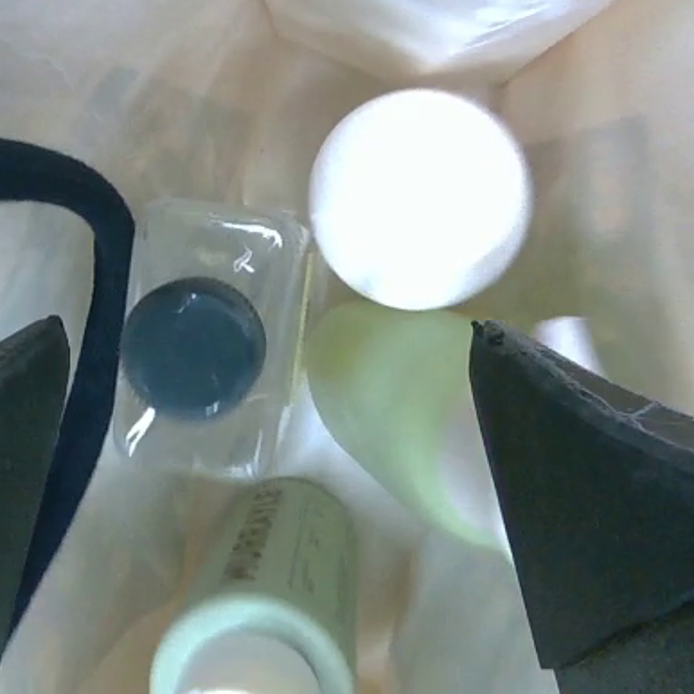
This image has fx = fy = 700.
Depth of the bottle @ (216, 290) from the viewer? 17.2cm
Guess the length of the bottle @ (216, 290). 7.2cm
